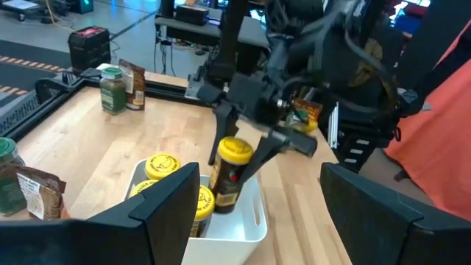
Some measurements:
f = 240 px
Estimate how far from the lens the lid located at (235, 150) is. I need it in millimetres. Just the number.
308
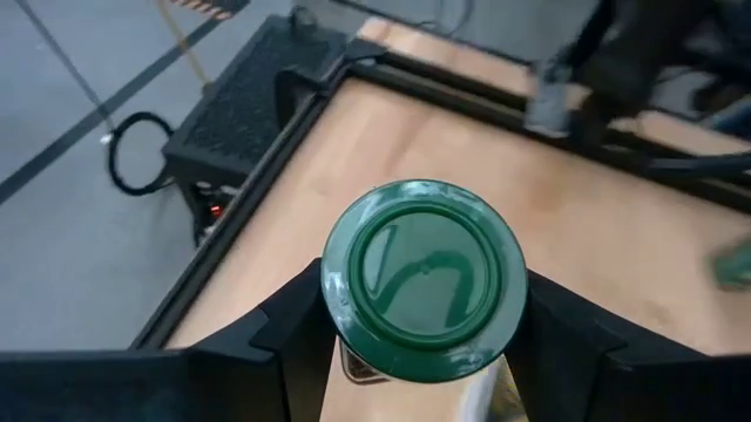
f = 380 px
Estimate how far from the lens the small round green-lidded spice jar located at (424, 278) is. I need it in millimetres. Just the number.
80
